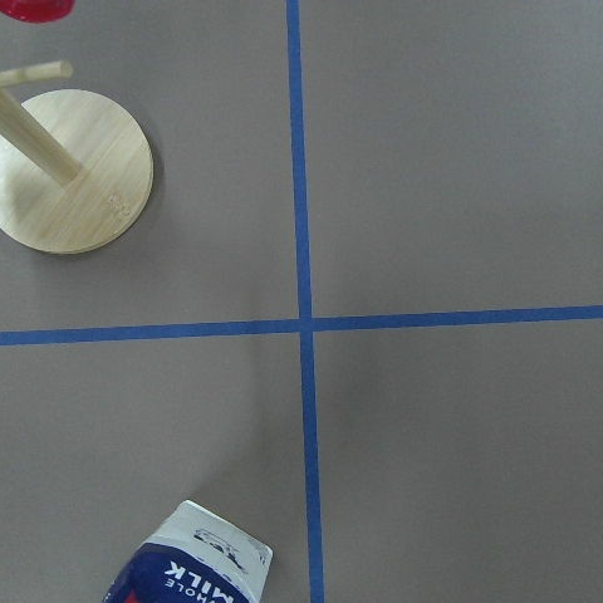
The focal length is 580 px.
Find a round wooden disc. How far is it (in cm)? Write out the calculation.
Pixel: (78, 216)
Edge pixels: (7, 233), (127, 113)
Size in the image = √((127 − 7)² + (233 − 113)²) = 170 px
Actual size ≈ 12.5 cm
Distance from the camera = focal length × actual size ÷ size in the image = 580 × 12.5 ÷ 170 = 42.6 cm
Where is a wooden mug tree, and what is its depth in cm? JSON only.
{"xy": [67, 157], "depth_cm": 41.3}
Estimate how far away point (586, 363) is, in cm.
44.4
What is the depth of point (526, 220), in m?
0.46
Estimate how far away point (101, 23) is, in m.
0.47
